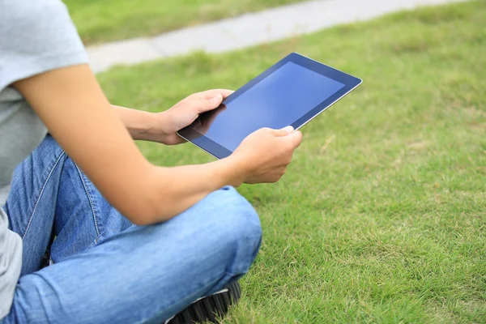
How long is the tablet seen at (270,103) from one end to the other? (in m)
Around 0.265 meters
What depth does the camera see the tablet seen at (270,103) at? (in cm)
Around 142.2 centimeters
